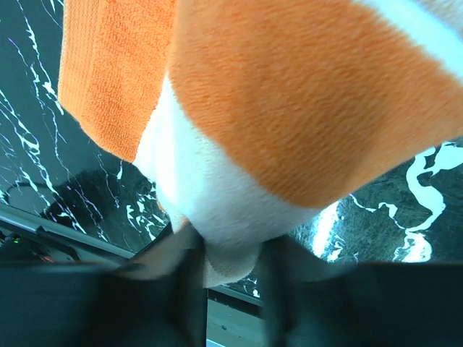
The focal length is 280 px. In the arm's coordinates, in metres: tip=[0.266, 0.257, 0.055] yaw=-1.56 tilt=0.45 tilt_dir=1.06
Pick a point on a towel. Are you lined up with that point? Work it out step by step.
Towel: pixel (261, 108)
Going straight down, the gripper lands at: (259, 165)
Offset right in the image ~ 0.021 m
Offset up in the image ~ 0.072 m
Image right, in the arm's axes = (cos(yaw), sin(yaw)) = (cos(-1.56), sin(-1.56)) = (0.011, -1.000)
Image up, in the arm's axes = (-sin(yaw), cos(yaw)) = (1.000, 0.011)
Move = offset right * image right + offset up * image up = 0.021 * (0.011, -1.000) + 0.072 * (1.000, 0.011) = (0.072, -0.020) m
Goal = tip + move = (0.266, 0.257) + (0.072, -0.020) = (0.338, 0.237) m
Distance to move = sqrt(0.072**2 + (-0.020)**2) = 0.075 m
Lined up (within 0.02 m)? 0.075 >= 0.02, so no
